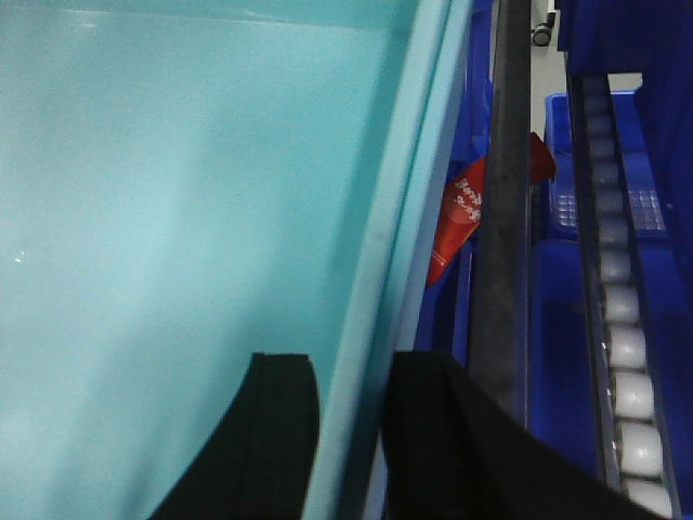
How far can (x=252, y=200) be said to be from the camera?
0.232 metres

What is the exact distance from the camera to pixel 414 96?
6.23 inches

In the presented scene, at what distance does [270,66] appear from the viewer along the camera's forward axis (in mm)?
229

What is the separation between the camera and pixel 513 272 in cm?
37.4

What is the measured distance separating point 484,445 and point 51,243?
0.204 metres

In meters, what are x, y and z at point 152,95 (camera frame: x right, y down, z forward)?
(-0.083, -0.062, 0.229)

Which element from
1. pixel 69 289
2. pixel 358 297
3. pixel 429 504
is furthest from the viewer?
pixel 69 289

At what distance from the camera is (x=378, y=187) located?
5.88 inches

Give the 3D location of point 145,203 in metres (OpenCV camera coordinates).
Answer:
(-0.084, -0.016, 0.224)

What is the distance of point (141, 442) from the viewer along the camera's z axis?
0.713 feet

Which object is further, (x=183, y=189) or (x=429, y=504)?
(x=183, y=189)

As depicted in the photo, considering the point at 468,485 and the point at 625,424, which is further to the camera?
the point at 625,424

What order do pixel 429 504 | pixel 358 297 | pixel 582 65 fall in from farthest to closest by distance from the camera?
1. pixel 582 65
2. pixel 358 297
3. pixel 429 504

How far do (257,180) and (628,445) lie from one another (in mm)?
278

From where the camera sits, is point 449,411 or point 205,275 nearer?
point 449,411

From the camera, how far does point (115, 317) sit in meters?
0.225

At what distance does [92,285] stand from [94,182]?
0.140 ft

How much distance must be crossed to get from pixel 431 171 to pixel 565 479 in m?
0.096

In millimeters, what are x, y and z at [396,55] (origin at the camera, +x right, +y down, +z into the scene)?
(22, -81, 233)

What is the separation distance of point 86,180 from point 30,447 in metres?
0.111

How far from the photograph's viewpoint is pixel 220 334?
0.740ft

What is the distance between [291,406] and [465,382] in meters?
0.032

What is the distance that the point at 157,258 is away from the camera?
22.5 centimetres
